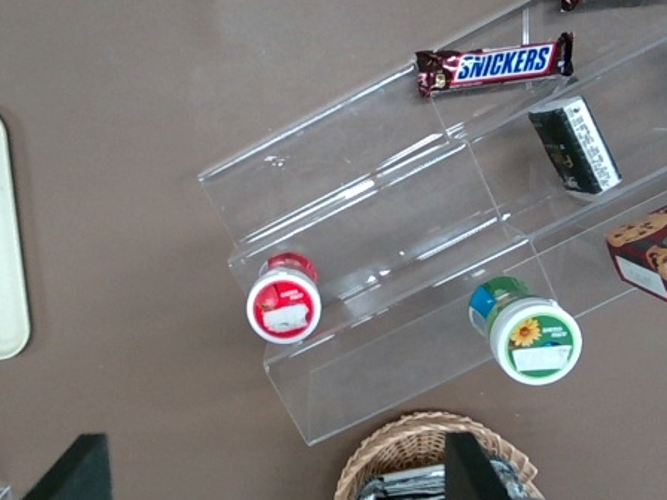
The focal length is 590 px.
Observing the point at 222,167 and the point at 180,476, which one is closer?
the point at 222,167

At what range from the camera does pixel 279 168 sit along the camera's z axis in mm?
559

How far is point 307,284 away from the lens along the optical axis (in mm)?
401

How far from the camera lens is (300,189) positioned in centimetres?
56.4

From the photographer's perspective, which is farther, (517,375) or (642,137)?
(642,137)

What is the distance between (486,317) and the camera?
39.5 cm

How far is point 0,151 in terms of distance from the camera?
55.3cm

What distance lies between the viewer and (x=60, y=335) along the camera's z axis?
0.594 meters

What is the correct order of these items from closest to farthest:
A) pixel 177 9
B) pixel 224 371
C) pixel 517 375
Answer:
pixel 517 375 < pixel 177 9 < pixel 224 371

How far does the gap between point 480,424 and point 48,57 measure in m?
0.550

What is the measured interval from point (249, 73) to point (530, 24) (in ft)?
0.853

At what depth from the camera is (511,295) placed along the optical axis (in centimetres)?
38.3

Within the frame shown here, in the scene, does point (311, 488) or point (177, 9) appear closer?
point (177, 9)

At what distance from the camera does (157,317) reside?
59.1cm

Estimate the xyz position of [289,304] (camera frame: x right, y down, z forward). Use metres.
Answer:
(-0.030, 0.037, 0.404)

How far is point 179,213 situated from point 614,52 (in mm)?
430

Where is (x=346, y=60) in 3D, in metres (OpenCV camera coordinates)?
(0.012, -0.176, 0.541)

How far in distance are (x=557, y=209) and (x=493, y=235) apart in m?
0.062

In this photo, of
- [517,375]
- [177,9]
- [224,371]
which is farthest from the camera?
[224,371]

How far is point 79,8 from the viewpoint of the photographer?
1.737 feet

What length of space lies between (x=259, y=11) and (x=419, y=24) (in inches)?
5.74

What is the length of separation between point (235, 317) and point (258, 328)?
0.623ft

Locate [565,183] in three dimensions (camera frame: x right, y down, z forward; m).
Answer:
(0.201, -0.058, 0.518)
